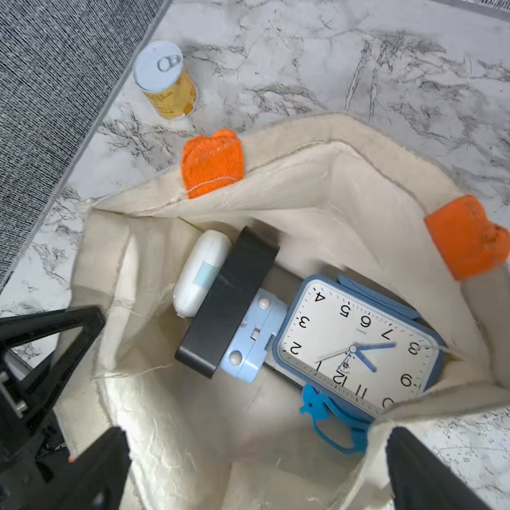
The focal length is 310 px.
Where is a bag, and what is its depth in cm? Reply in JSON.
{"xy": [310, 189], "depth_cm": 21.9}
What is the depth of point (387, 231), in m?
0.194
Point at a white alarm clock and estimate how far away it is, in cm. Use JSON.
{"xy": [351, 340], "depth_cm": 29.6}
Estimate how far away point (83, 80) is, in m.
0.501
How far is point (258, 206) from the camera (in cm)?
24.0
